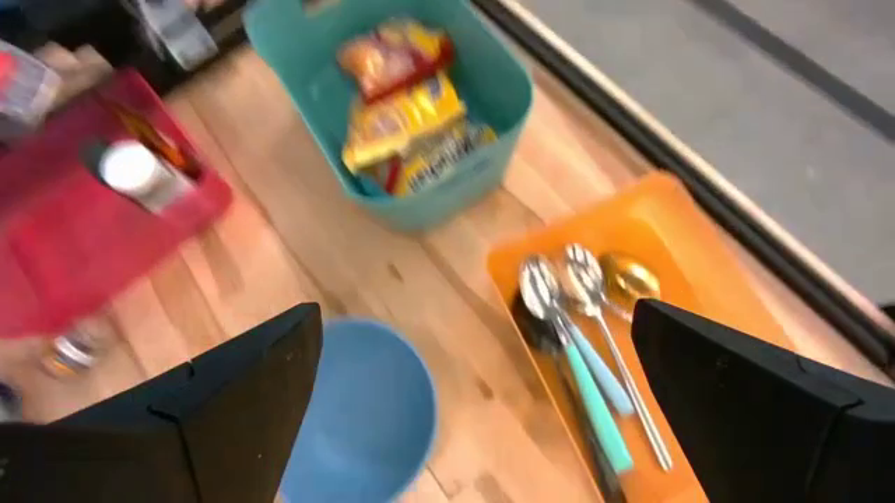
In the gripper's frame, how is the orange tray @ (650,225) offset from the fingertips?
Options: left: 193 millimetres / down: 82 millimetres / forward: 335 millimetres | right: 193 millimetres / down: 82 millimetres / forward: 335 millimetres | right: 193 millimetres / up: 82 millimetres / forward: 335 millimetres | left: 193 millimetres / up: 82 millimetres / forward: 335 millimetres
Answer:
right: 193 millimetres / down: 82 millimetres / forward: 335 millimetres
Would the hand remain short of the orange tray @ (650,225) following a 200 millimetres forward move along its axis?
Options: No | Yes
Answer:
Yes
